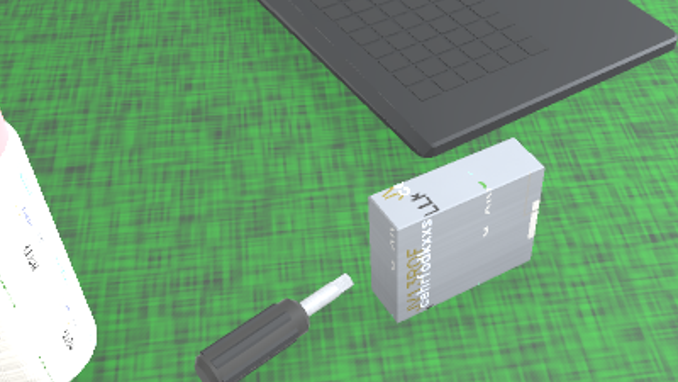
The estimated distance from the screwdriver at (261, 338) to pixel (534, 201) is 16cm.
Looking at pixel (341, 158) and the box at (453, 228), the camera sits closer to the box at (453, 228).
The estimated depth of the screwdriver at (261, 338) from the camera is 45cm.
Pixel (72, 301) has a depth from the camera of 44cm.
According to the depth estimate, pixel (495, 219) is 46cm from the camera.
